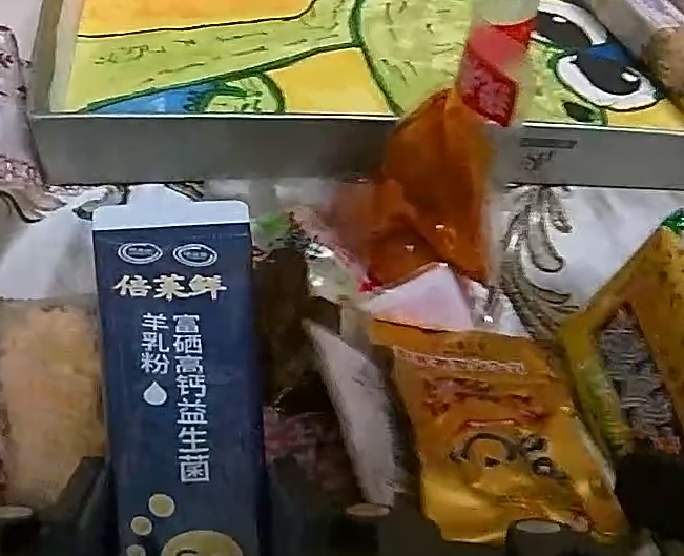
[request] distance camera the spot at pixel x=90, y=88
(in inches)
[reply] 11.8in, roughly.
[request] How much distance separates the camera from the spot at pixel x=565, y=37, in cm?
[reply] Maybe 36.4cm.
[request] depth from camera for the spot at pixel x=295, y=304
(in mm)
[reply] 211mm or so.
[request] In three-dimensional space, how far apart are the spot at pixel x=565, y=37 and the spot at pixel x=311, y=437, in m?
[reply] Around 0.271m.
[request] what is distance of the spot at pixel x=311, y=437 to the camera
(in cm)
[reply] Maybe 17.7cm.
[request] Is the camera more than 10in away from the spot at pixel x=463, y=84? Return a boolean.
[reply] false
